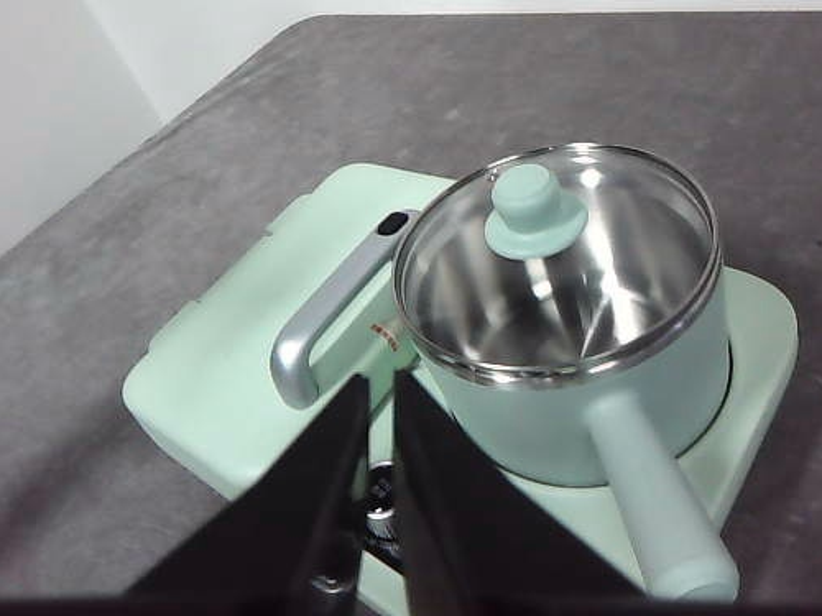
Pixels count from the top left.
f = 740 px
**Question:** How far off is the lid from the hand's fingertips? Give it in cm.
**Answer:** about 26.8 cm

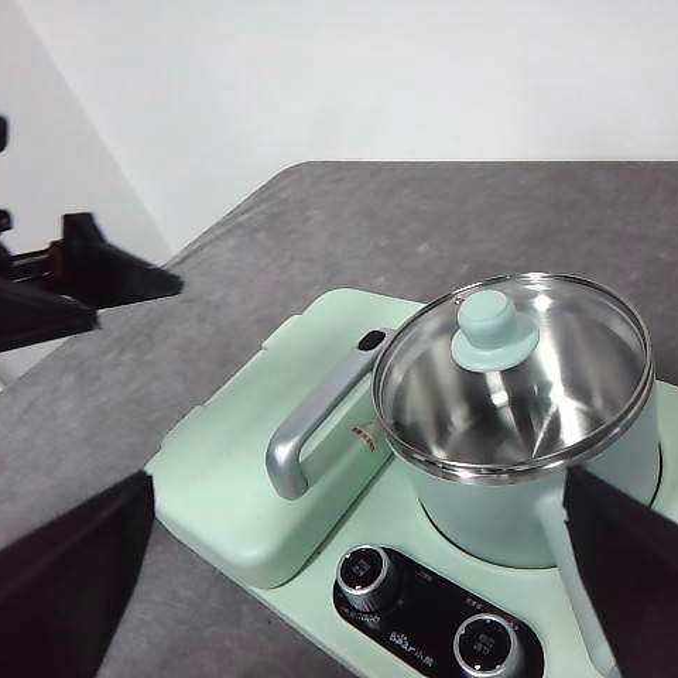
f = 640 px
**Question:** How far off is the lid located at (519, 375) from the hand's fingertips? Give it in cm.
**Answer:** about 23.9 cm

